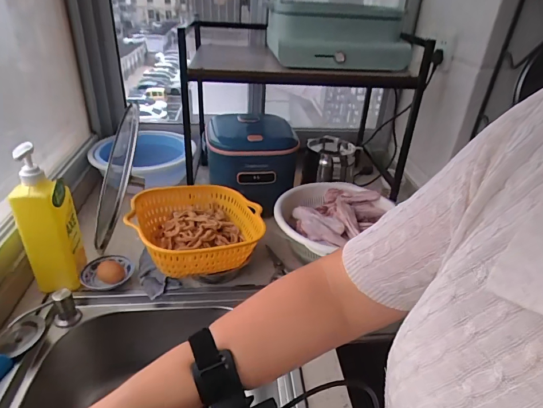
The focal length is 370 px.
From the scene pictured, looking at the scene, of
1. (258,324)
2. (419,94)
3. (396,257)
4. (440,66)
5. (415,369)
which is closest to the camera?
(415,369)

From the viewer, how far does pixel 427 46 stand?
785 millimetres

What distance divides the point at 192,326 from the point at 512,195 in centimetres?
64.5

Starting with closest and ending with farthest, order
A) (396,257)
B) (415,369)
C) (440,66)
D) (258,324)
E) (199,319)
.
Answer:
(415,369) < (396,257) < (258,324) < (199,319) < (440,66)

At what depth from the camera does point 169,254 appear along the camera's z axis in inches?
23.54

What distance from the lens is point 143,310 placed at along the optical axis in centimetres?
69.9

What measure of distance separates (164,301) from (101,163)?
451 mm

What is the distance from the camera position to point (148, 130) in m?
1.16

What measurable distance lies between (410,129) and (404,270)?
26.40 inches

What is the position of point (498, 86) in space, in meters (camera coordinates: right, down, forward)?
(0.505, -0.262, 0.823)

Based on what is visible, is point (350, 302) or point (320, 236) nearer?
point (350, 302)

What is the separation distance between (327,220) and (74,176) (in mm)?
707

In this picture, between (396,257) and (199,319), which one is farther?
(199,319)

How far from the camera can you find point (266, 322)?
333 mm

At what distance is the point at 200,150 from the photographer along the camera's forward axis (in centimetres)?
111.5

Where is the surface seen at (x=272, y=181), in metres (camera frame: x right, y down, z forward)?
(0.002, -0.054, 0.902)

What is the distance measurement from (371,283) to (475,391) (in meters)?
0.12

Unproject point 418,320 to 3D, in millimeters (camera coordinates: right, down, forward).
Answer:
(97, 76, 244)

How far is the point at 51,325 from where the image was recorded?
650 millimetres

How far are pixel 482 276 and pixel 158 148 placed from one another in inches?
43.25

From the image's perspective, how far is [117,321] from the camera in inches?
26.90

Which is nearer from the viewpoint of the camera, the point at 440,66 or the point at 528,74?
the point at 528,74

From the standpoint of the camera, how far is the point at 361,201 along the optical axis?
0.85 meters
